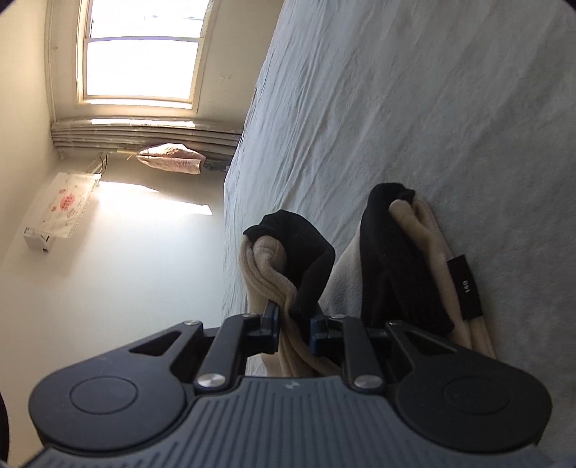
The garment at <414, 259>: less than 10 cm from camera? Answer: No
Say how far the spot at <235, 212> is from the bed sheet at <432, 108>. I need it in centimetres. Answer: Estimated: 117.3 cm.
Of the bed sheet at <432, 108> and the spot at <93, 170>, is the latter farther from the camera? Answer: Yes
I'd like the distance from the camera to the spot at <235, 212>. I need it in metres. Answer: 1.278 m from the camera.
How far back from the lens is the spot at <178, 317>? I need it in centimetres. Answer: It's roughly 178.7 cm from the lens.
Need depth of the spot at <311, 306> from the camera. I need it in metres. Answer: About 0.126 m.
